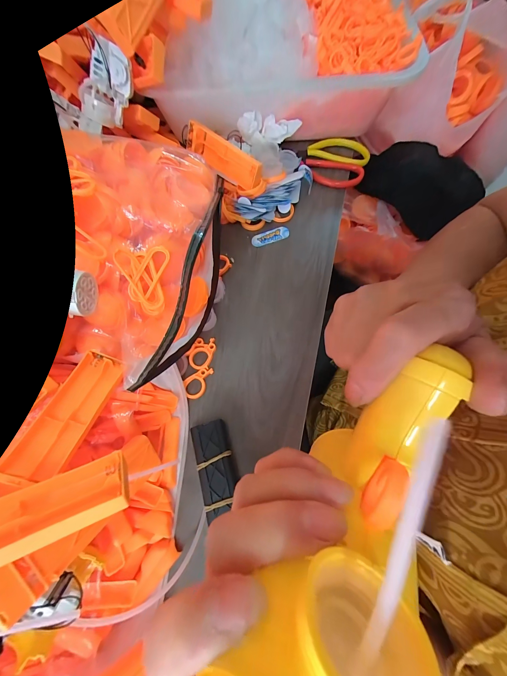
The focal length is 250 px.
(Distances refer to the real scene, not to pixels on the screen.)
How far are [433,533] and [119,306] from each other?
27.1cm

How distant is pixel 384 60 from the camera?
31.6cm

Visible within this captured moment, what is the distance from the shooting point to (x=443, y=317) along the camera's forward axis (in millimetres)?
109

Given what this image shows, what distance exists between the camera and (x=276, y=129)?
0.343 meters

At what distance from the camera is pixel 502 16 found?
0.471 m

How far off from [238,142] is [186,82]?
9.0 centimetres

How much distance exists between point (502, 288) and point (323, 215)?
0.234 metres

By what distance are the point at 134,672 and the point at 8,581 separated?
0.114 meters

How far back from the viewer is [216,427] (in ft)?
0.782

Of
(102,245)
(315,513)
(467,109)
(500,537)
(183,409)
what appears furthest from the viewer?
(467,109)

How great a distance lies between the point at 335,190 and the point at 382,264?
0.725 ft

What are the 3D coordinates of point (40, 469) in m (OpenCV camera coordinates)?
(-0.141, 0.087, 0.167)

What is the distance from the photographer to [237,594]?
0.235 ft

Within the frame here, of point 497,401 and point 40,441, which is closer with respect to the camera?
point 497,401

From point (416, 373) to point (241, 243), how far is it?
0.905ft

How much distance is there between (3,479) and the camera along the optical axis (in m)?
0.146

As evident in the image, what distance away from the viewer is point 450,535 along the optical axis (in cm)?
13.2

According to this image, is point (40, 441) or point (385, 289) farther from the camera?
point (40, 441)

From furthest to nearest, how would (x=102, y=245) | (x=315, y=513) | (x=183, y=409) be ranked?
1. (x=183, y=409)
2. (x=102, y=245)
3. (x=315, y=513)

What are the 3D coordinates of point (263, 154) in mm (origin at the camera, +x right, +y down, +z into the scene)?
(13, -248, 340)

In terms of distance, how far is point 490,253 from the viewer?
20.9 cm

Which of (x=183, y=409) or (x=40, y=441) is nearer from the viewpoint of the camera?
(x=40, y=441)

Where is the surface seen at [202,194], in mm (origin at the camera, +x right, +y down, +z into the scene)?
(-57, -161, 280)
